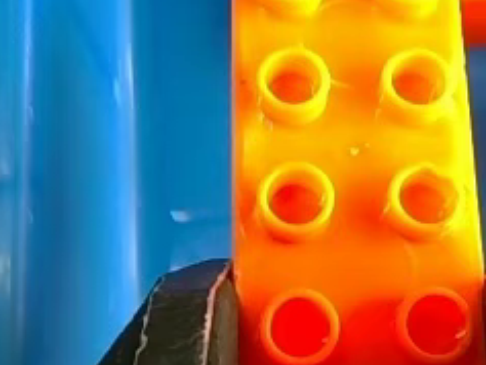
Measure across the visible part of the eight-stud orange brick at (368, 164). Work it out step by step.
Actual size: about 3.0 cm
Edges: (234, 170), (474, 160)
Size in pixels = sqrt((474 - 234)^2 + (170 - 160)^2) = 240 px
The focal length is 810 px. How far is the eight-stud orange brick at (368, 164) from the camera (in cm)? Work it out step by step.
Depth = focal length * actual size / size in pixels = 810 * 3.0 / 240 = 10.1 cm
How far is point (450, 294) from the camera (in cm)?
9.4
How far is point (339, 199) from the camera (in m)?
0.099
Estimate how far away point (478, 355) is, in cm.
9.4
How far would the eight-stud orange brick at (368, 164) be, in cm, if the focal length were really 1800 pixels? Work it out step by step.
Depth = focal length * actual size / size in pixels = 1800 * 3.0 / 240 = 22.5 cm
